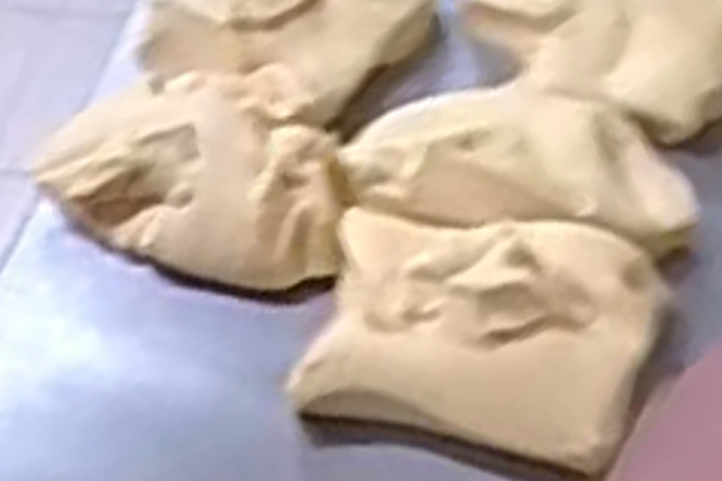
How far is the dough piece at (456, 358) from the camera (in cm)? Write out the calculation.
Edges: (336, 288), (650, 358)
Physical span ~ 12.1 cm
Span in pixels = sqrt((650 - 336)**2 + (358 - 288)**2) = 322 px
Focal length ~ 1780 px
Depth = focal length * physical span / span in pixels = 1780 * 12.1 / 322 = 66.9 cm
